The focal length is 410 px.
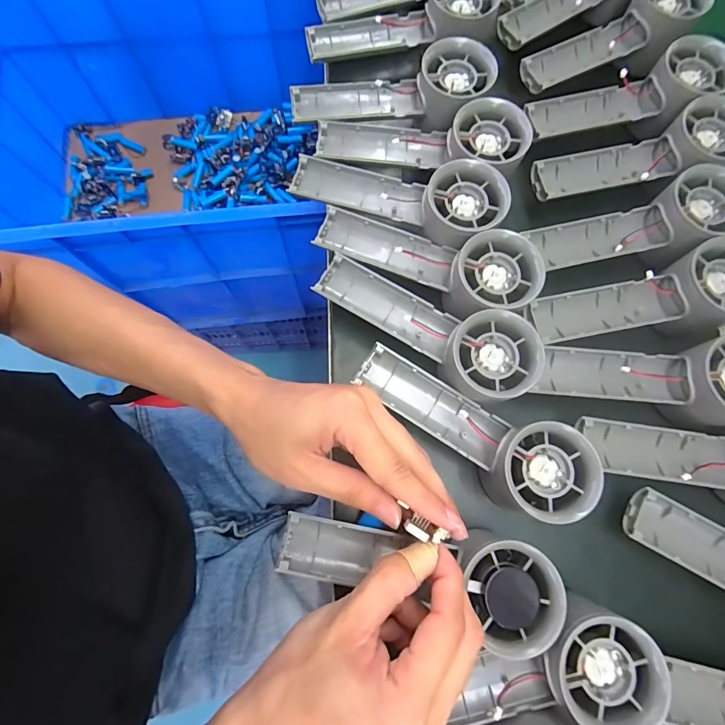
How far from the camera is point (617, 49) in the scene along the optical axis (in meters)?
0.346

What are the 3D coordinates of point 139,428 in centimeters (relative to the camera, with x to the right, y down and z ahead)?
(-23.8, 7.1, 43.4)

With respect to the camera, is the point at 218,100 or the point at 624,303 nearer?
the point at 624,303

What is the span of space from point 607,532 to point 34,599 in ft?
1.250

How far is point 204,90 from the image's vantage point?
765mm

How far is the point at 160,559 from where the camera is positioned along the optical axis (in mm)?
359

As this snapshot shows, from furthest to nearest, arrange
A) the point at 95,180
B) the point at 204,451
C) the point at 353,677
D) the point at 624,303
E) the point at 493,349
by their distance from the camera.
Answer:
the point at 95,180
the point at 204,451
the point at 624,303
the point at 493,349
the point at 353,677

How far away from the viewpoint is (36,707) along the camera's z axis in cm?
23.5

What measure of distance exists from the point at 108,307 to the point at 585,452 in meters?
0.339

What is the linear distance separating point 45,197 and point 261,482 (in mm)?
682

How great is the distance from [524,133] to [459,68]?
80mm

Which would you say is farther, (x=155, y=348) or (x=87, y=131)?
(x=87, y=131)

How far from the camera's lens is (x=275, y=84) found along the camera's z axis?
773 millimetres

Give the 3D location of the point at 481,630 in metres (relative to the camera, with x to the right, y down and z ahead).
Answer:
(0.059, 0.132, 0.201)

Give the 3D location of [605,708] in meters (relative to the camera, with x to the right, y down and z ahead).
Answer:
(0.129, 0.184, 0.216)

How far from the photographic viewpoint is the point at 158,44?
0.687 metres

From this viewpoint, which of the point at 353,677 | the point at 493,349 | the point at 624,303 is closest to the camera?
the point at 353,677

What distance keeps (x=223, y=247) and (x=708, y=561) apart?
554 mm

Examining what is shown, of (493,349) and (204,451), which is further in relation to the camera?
(204,451)

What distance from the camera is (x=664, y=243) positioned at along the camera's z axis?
30.2cm

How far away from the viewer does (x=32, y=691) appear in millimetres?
236

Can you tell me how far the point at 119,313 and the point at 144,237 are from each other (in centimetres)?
22.3

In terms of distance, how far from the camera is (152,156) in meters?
0.815
